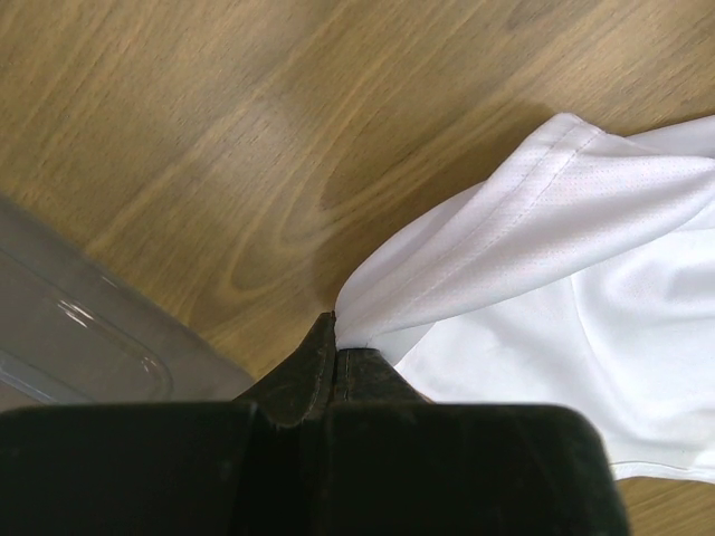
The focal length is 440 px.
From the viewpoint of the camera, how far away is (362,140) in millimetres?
170

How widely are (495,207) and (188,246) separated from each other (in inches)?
5.06

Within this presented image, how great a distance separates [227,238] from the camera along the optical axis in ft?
0.62

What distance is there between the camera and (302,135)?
6.64 inches

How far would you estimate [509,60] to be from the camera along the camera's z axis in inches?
6.18

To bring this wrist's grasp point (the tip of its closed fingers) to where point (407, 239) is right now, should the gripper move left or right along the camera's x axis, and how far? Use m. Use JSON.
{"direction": "right", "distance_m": 0.024}

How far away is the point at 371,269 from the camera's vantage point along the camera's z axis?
16.3 centimetres

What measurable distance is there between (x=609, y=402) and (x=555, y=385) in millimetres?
35

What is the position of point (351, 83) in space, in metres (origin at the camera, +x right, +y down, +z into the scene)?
(-0.003, -0.070, 0.160)

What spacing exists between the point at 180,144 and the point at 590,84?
0.516ft

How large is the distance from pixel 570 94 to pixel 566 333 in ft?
0.36

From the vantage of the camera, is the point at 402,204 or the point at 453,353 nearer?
the point at 402,204

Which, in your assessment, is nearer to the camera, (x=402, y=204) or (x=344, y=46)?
(x=344, y=46)

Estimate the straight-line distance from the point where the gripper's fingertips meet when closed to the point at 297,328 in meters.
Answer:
0.07

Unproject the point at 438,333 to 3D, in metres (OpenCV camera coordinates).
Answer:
(0.037, 0.028, 0.210)

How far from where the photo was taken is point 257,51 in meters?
0.15

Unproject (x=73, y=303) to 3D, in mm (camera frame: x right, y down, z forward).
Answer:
(-134, 13, 202)

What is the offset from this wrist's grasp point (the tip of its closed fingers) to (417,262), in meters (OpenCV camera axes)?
(0.026, -0.020, 0.003)

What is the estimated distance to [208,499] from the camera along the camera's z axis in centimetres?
3.1

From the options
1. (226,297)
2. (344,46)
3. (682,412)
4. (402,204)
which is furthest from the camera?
(682,412)

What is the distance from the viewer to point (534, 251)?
0.461ft

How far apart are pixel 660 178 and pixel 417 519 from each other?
161 mm

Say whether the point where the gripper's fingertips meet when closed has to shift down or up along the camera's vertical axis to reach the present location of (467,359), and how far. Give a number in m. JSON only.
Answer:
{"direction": "down", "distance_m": 0.027}

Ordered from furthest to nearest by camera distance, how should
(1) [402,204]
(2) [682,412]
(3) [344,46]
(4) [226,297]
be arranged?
1. (2) [682,412]
2. (4) [226,297]
3. (1) [402,204]
4. (3) [344,46]

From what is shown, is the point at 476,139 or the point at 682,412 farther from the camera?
the point at 682,412

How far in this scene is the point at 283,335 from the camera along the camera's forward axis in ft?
0.71

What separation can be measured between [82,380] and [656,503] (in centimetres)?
36.7
